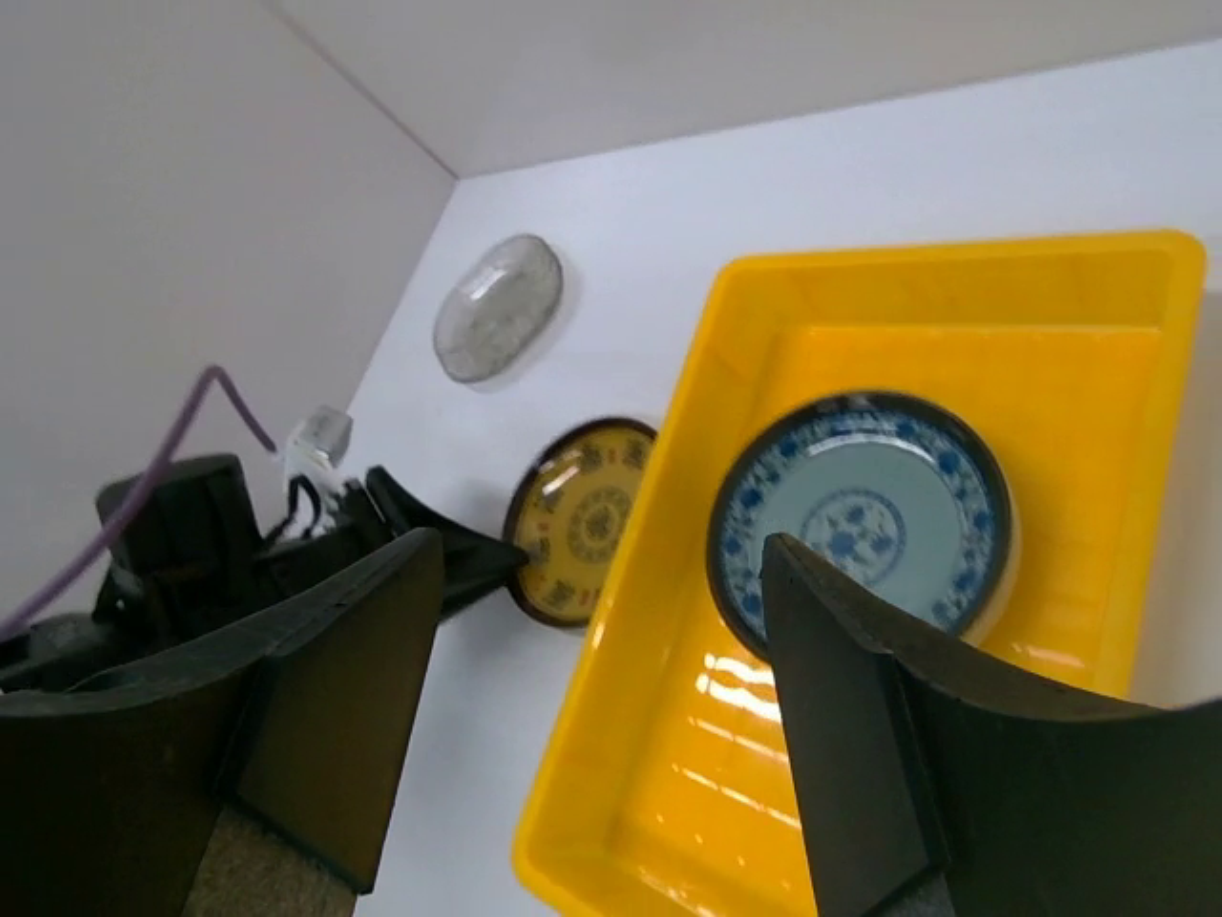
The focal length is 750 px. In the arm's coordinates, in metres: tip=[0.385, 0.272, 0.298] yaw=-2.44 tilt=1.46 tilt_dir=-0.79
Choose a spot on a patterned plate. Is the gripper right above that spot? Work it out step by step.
Patterned plate: at (881, 478)
Where the gripper would land: (959, 758)
Offset right in the image: about -0.002 m
Offset up in the image: about 0.128 m
Image right, in the arm's axes = (cos(yaw), sin(yaw)) = (cos(-2.44), sin(-2.44)) = (-0.764, -0.645)
Image up, in the arm's axes = (-sin(yaw), cos(yaw)) = (0.645, -0.764)
Move = offset right * image right + offset up * image up = -0.002 * (-0.764, -0.645) + 0.128 * (0.645, -0.764) = (0.084, -0.097) m
Goal = tip + move = (0.385, 0.272) + (0.084, -0.097) = (0.469, 0.175) m
Length of the move = sqrt(0.084^2 + (-0.097)^2) = 0.128 m
Lined up (within 0.02 m)? 0.128 >= 0.02, so no
